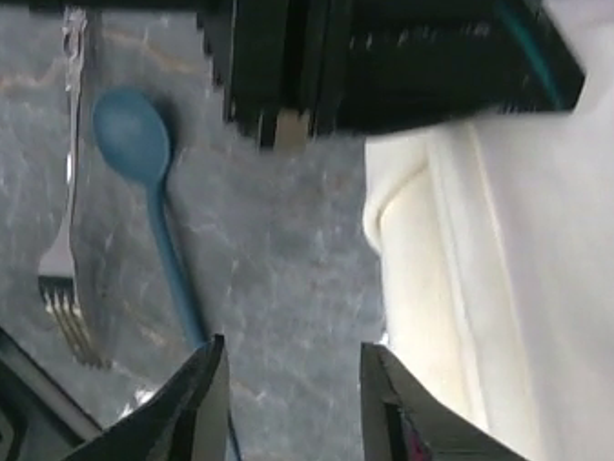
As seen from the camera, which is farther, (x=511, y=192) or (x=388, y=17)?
(x=511, y=192)

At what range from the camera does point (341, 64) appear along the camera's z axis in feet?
0.50

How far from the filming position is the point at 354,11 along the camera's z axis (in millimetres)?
163

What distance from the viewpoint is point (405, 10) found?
167 mm

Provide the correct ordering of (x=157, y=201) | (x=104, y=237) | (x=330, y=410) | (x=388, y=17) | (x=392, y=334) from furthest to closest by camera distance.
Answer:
(x=104, y=237)
(x=157, y=201)
(x=330, y=410)
(x=392, y=334)
(x=388, y=17)

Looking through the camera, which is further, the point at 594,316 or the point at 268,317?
the point at 268,317

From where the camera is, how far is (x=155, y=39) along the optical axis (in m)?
0.32

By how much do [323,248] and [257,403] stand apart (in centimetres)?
7.7

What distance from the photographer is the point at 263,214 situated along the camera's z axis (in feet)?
0.98

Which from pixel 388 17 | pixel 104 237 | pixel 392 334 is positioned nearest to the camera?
pixel 388 17

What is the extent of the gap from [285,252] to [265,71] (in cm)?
15.8

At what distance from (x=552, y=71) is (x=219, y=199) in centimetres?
16.2

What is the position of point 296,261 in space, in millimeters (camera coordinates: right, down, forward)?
(-5, 13, 291)

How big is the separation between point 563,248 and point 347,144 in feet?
0.33

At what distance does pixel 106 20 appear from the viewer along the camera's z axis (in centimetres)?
33.8

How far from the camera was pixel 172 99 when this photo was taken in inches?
12.58

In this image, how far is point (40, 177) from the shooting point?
37.1 centimetres

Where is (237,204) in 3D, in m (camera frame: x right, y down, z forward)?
(-0.030, -0.011, 0.305)

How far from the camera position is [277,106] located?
144mm

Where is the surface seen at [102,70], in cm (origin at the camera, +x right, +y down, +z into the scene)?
(-9.7, -7.6, 34.1)

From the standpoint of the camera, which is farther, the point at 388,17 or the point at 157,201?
the point at 157,201

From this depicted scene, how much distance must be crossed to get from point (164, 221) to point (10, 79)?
0.439 feet
